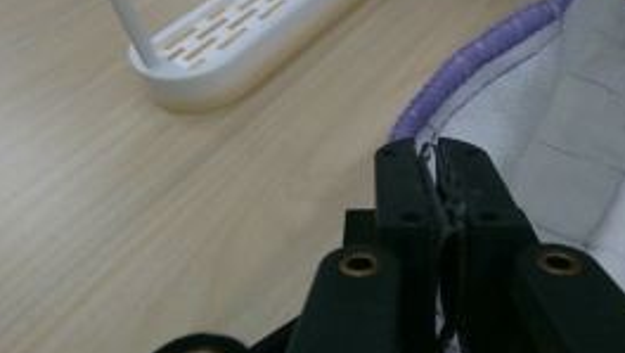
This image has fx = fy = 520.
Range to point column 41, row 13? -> From where the picture was taken, point column 41, row 13 is about 36 centimeters away.
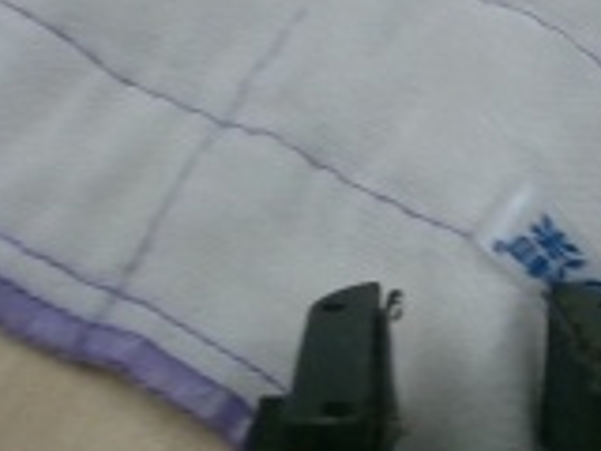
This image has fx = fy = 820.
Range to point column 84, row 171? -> From where the picture was taken, point column 84, row 171 is about 14 centimeters away.
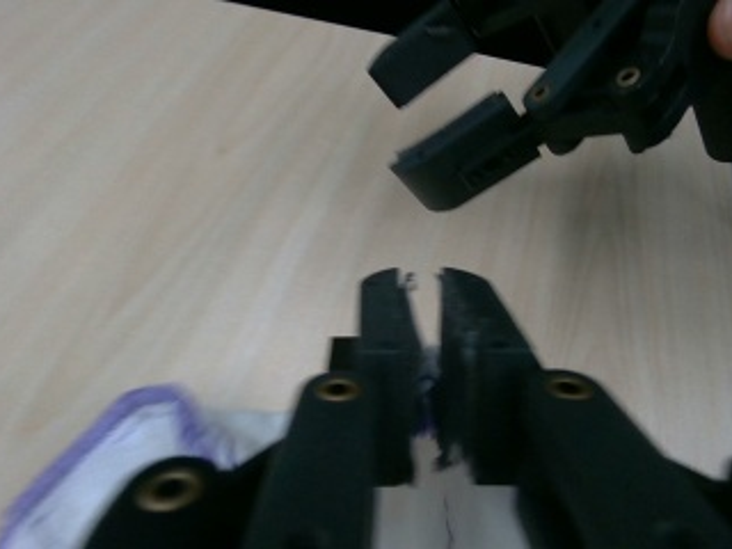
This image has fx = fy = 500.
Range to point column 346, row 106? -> From where the picture was taken, point column 346, row 106 is about 27 centimeters away.
